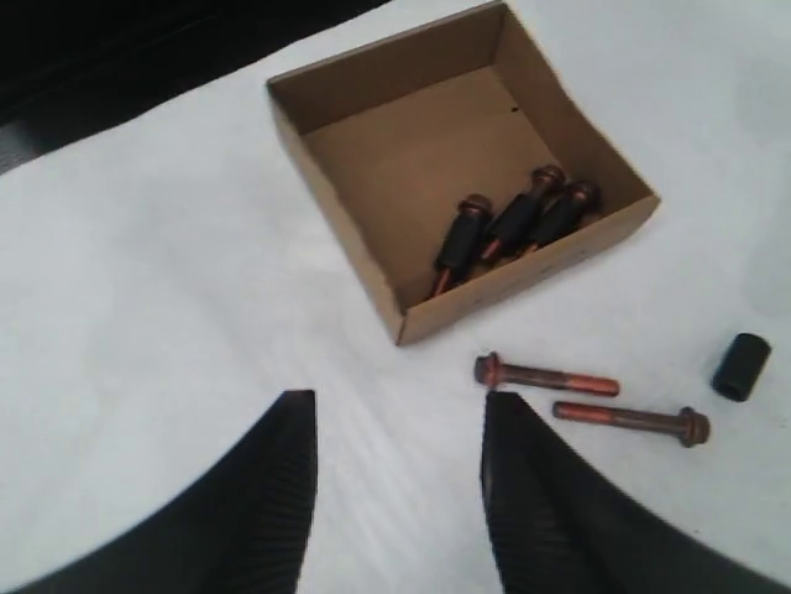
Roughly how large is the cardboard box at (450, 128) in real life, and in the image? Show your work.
Physical span ≈ 15.5 cm
Opposite edges: (403, 34), (528, 285)
Apparent span = √((528 - 403)² + (285 - 34)²) = 280 px
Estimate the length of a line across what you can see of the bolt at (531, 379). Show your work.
Physical span ≈ 7.1 cm
Opposite edges: (474, 366), (608, 397)
Apparent span = √((608 - 474)² + (397 - 366)²) = 138 px
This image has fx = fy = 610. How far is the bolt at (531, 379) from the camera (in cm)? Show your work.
Distance from the camera = focal length × physical span / apparent span = 610 × 7.1 / 138 = 31.4 cm
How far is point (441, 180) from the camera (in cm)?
35.9
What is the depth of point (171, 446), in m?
0.29
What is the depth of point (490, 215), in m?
0.34
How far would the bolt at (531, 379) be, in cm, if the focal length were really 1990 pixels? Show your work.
Distance from the camera = focal length × physical span / apparent span = 1990 × 7.1 / 138 = 102.4 cm
